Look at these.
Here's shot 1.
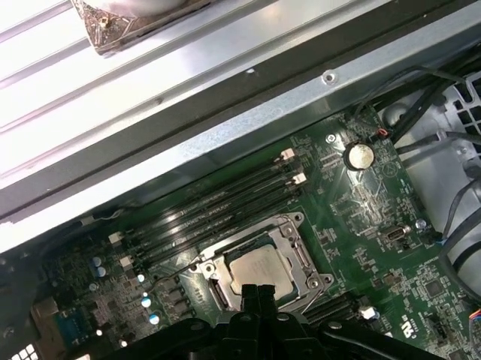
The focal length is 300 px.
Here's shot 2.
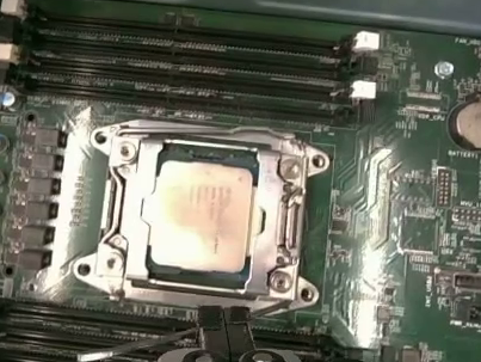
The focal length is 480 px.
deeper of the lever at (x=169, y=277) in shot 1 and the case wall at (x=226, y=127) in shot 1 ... the lever
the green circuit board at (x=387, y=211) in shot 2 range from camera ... 21.0 centimeters
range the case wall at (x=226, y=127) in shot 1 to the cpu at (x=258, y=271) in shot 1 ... 16.4 centimeters
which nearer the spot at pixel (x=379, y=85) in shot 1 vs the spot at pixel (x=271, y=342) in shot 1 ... the spot at pixel (x=271, y=342) in shot 1
